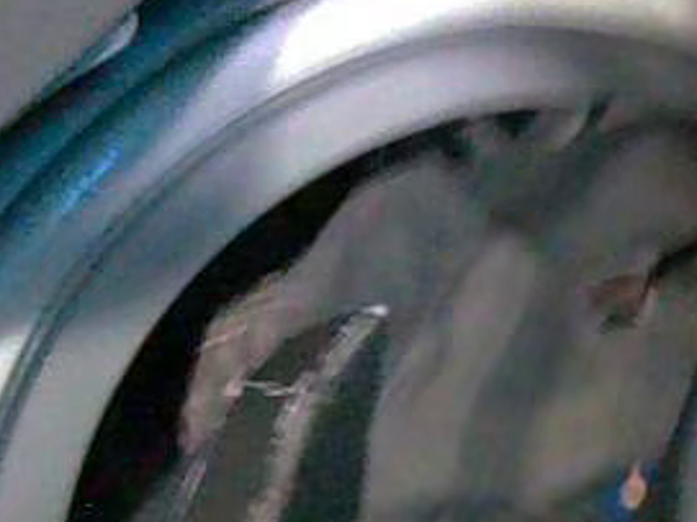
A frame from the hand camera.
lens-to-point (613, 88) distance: 44.1 cm
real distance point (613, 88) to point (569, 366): 15.4 cm
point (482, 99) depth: 45.3 cm
